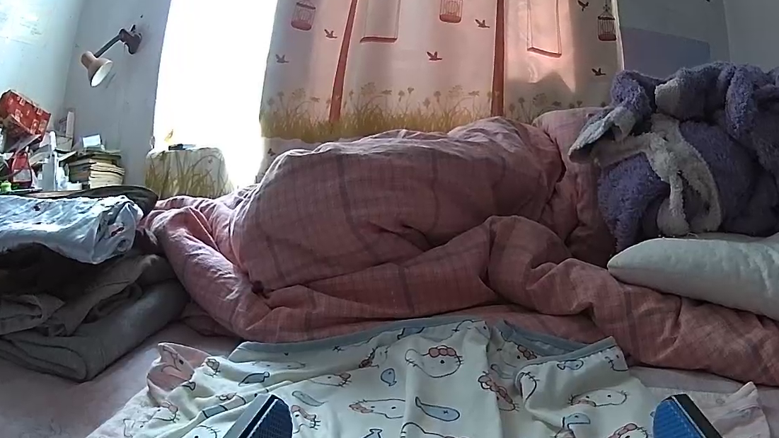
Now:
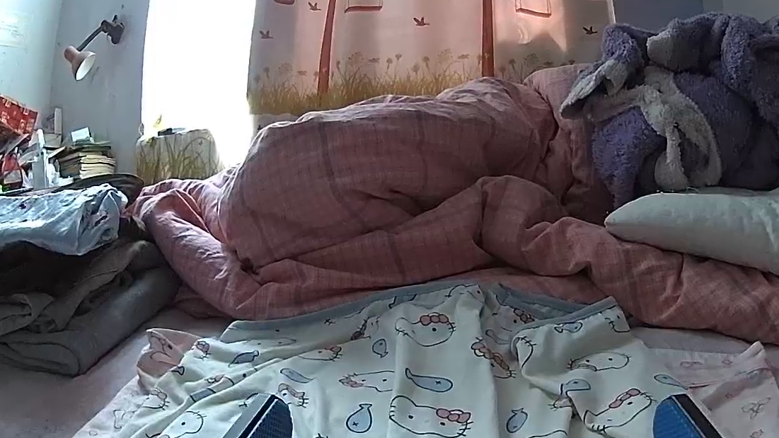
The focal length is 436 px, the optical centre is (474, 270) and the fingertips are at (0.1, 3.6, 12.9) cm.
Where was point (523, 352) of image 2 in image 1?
[527, 386]
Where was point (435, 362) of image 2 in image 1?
[443, 393]
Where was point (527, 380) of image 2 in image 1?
[530, 413]
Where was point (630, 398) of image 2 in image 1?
[627, 432]
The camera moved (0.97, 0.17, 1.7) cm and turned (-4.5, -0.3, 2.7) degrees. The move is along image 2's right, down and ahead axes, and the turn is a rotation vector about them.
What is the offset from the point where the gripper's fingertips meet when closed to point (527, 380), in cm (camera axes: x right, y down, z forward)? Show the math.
In image 1: (530, 413)
Lens distortion: too large to triangulate
Estimated depth ~ 28.7 cm
Right of the camera ~ 3.6 cm
Down from the camera ~ 7.5 cm
Offset = (right, down, depth) - fingertips = (3.6, 7.5, 28.7) - (0.1, 3.6, 12.9) = (3.5, 3.9, 15.8) cm
Would closing now pinch that exact spot? no
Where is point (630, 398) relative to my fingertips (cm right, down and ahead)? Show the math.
In image 1: (627, 432)
Lens distortion: too large to triangulate
Estimated depth ~ 25.3 cm
Right of the camera ~ 9.8 cm
Down from the camera ~ 8.0 cm
Offset = (right, down, depth) - fingertips = (9.8, 8.0, 25.3) - (0.1, 3.6, 12.9) = (9.7, 4.4, 12.4) cm
Would closing now pinch that exact spot? no
